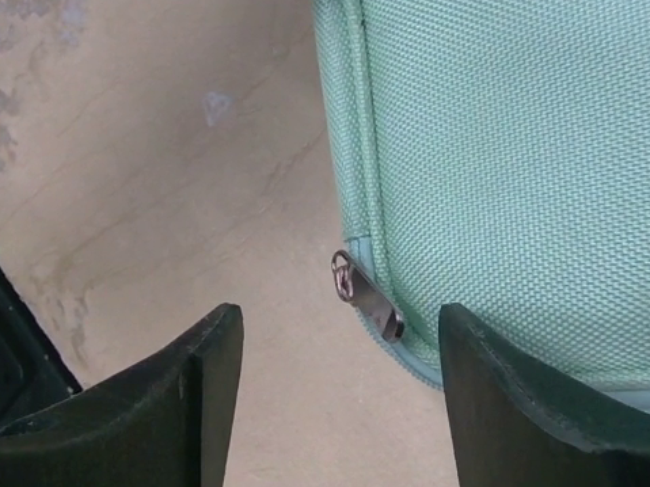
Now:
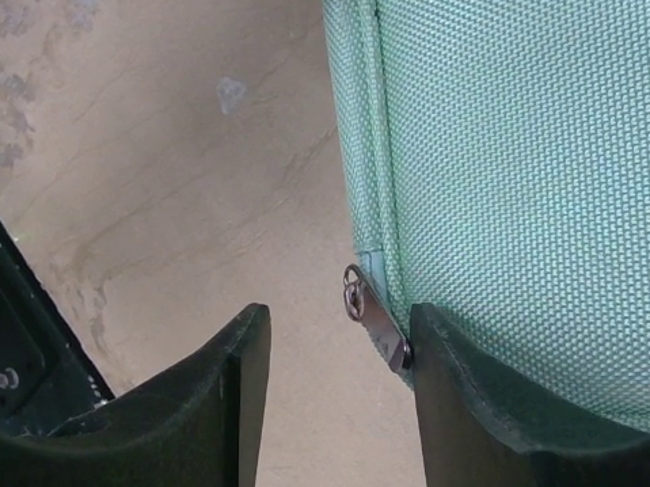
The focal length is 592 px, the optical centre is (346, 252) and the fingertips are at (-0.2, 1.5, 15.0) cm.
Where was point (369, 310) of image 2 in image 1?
[358, 290]
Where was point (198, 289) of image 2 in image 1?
[181, 296]
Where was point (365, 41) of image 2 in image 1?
[353, 47]
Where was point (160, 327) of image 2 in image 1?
[143, 335]
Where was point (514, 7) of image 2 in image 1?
[487, 15]
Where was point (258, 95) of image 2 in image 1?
[243, 108]
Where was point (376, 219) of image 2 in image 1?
[363, 207]
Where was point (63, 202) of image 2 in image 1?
[45, 214]
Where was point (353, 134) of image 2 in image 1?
[342, 131]
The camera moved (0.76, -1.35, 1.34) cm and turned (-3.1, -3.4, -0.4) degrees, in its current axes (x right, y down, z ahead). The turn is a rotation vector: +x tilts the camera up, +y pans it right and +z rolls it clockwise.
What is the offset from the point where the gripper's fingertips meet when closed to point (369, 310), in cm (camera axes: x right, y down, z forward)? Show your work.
Match in image 1: (358, 290)
Lens distortion: small
With the camera's turn undone = (358, 290) rotated by (3.1, 3.4, 0.4) degrees = (393, 258)
Disparity in y = 258 − 310 = -52 px
Pixels from centre = 258 − 252 = 6 px
Depth = (focal length × move down − pixels from centre × move ahead) ÷ disparity = (592 × (-1.35) − 6 × 1.34) ÷ (-52) = (-799.2 − 8.04) ÷ (-52) = -807.24 ÷ (-52) = 15.5 cm
Right of the camera = (x − centre x) × depth ÷ focal length = (369 − 346) × 15.5 ÷ 592 = 0.6 cm
Down from the camera = (y − centre y) × depth ÷ focal length = (310 − 252) × 15.5 ÷ 592 = 1.5 cm
From the fingertips = (right, down, depth) − fingertips = (0.6, 1.5, 15.5) − (-0.2, 1.5, 15.0) = (0.8, 0.0, 0.5) cm
Between the fingers? yes
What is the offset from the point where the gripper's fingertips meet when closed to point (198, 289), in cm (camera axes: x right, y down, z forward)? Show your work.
Match in image 1: (181, 296)
Lens distortion: small
With the camera's turn undone = (181, 296) rotated by (3.1, 3.4, 0.4) degrees = (218, 262)
Disparity in y = 262 − 289 = -27 px
Pixels from centre = 262 − 252 = 10 px
Depth = (focal length × move down − pixels from centre × move ahead) ÷ disparity = (592 × (-1.35) − 10 × 1.34) ÷ (-27) = (-799.2 − 13.4) ÷ (-27) = -812.6 ÷ (-27) = 30.1 cm
Right of the camera = (x − centre x) × depth ÷ focal length = (198 − 346) × 30.1 ÷ 592 = -7.5 cm
Down from the camera = (y − centre y) × depth ÷ focal length = (289 − 252) × 30.1 ÷ 592 = 1.9 cm
From the fingertips = (right, down, depth) − fingertips = (-7.5, 1.9, 30.1) − (-0.2, 1.5, 15.0) = (-7.3, 0.4, 15.1) cm
Between the fingers? no
